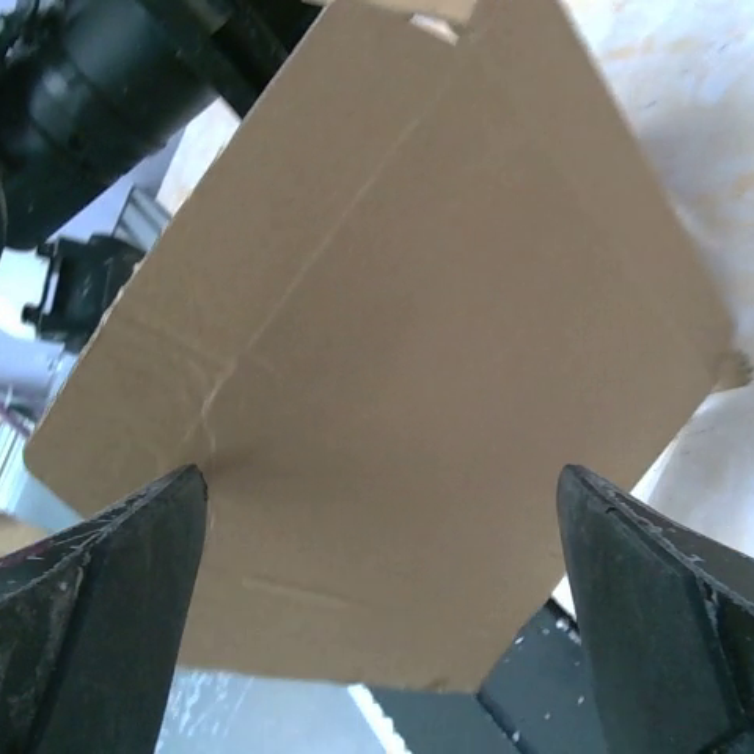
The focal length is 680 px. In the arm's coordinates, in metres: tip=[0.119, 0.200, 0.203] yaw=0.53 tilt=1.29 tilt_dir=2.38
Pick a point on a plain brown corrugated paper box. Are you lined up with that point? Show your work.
Plain brown corrugated paper box: pixel (415, 325)
Spot straight below the gripper: (703, 535)
Error right in the image ≈ 0.000 m
Error up in the image ≈ 0.039 m
Image right, in the arm's axes = (cos(yaw), sin(yaw)) = (cos(0.53), sin(0.53)) = (0.863, 0.506)
Image up, in the arm's axes = (-sin(yaw), cos(yaw)) = (-0.506, 0.863)
Move = error right * image right + error up * image up = 0.000 * (0.863, 0.506) + 0.039 * (-0.506, 0.863) = (-0.020, 0.034) m
Goal = tip + move = (0.119, 0.200) + (-0.020, 0.034) = (0.099, 0.234) m
Distance to move = sqrt((-0.020)^2 + 0.034^2) = 0.039 m
Lined up (within 0.02 m)? 0.039 >= 0.02, so no
